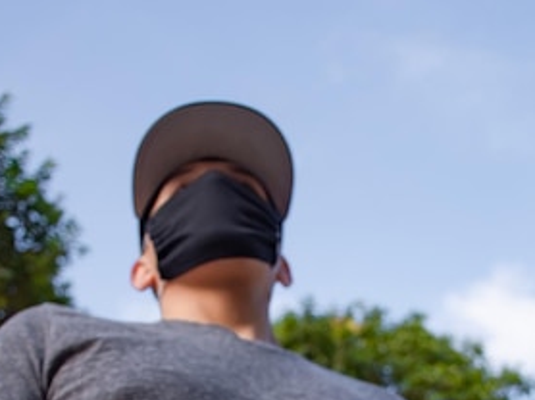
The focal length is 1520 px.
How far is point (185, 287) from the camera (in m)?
1.637
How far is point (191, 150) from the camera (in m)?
1.735
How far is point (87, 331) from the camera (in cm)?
142.9
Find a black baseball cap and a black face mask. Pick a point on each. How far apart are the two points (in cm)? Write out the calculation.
Black baseball cap: at (212, 145), depth ≈ 173.5 cm
Black face mask: at (212, 225), depth ≈ 161.6 cm
Difference across the image ≈ 10.8 cm
Depth difference = 173.5 - 161.6 = 11.9 cm
Distance = √(difference across the image² + depth difference²) = √(10.8² + 11.9²) = 16.1 cm
